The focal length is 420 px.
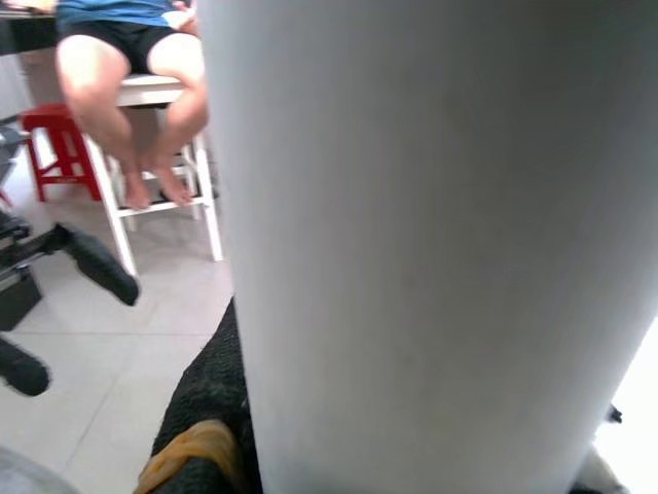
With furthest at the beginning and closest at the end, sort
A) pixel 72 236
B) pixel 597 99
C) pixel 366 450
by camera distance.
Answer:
pixel 72 236 > pixel 366 450 > pixel 597 99

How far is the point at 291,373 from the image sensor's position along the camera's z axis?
0.195 ft

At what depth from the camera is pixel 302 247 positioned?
51 millimetres

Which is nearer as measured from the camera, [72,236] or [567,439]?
[567,439]

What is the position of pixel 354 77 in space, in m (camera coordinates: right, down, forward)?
(0.003, -0.017, 0.043)

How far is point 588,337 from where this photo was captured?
5.2 cm

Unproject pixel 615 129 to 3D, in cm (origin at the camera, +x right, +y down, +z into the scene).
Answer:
(2.9, -1.1, 4.1)

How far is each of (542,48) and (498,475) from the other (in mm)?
58

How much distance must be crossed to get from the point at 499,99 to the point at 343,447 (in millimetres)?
51

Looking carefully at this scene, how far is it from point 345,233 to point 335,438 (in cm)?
3.2

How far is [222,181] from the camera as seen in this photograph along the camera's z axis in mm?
56

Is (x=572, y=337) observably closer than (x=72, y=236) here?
Yes

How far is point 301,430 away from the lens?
0.062m

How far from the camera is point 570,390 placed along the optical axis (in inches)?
2.21

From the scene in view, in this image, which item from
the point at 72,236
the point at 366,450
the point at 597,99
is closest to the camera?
the point at 597,99

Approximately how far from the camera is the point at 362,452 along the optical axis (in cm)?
6.1

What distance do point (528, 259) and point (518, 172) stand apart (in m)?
0.010

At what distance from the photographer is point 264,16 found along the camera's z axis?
4.3 cm

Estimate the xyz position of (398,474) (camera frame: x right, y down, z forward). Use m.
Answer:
(0.011, 0.035, 0.062)

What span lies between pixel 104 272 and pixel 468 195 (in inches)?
11.78

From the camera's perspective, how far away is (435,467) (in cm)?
6.1

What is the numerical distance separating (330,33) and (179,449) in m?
0.058
